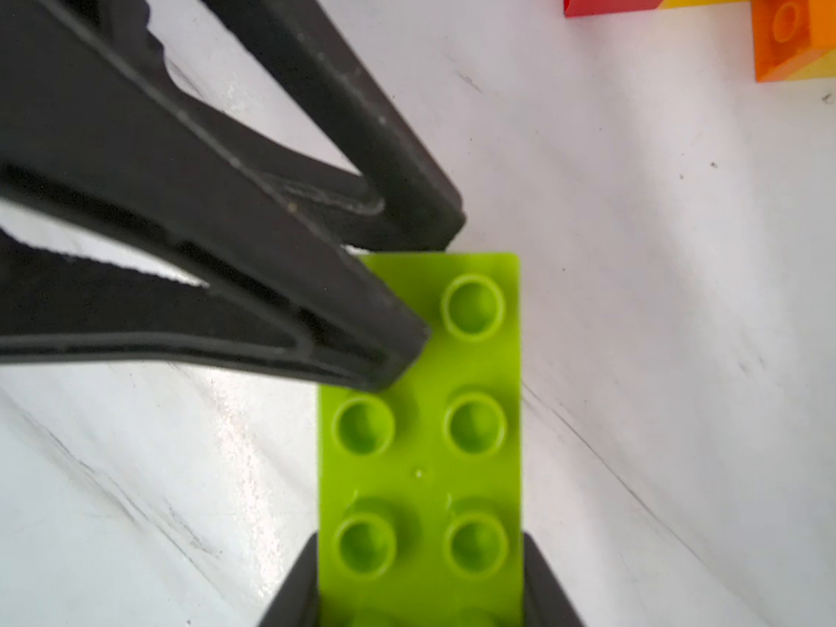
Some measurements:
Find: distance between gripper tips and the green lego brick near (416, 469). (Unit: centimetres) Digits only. 3.2
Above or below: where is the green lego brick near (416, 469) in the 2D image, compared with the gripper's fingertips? above
